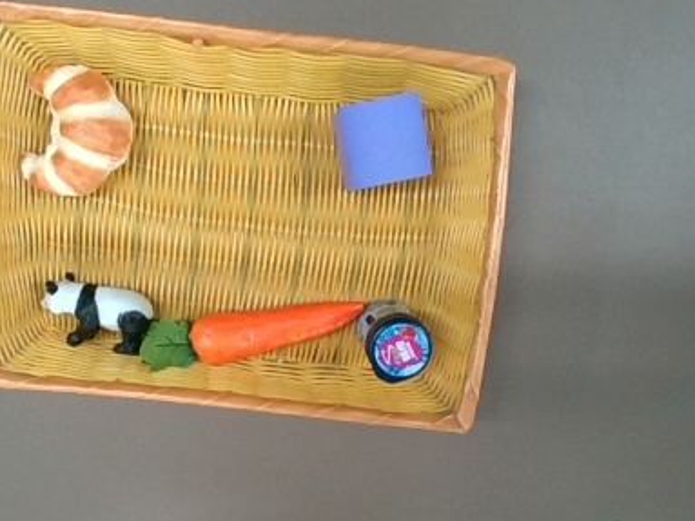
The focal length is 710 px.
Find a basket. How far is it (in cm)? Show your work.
Location: (225, 215)
Endpoints: (209, 403), (245, 29)
Apparent size = √((245 - 209)² + (403 - 29)²) = 376 px
Actual size ≈ 27.9 cm
Distance from the camera = focal length · actual size / apparent size = 710 · 27.9 / 376 = 52.7 cm
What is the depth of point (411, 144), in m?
0.510
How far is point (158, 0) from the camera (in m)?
0.555
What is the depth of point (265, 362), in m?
0.592
